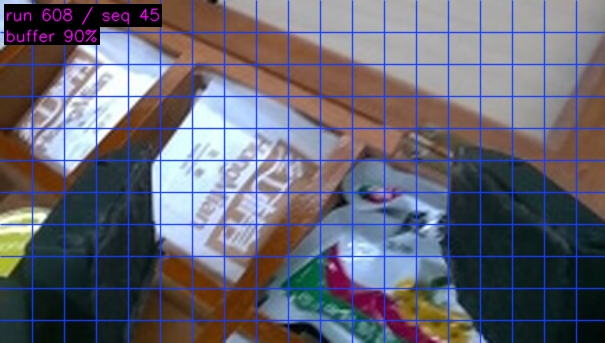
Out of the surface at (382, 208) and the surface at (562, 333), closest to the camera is the surface at (562, 333).
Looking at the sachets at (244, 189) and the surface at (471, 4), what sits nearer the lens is the sachets at (244, 189).
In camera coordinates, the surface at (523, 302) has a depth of 3.0 inches.
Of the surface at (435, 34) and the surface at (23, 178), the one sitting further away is the surface at (435, 34).
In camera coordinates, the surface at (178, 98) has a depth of 7.6 inches.
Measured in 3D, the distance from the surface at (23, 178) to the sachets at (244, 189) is 2.7 inches.
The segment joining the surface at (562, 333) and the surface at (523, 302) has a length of 0.3 inches.
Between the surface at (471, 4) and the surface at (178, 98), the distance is 5.6 inches.
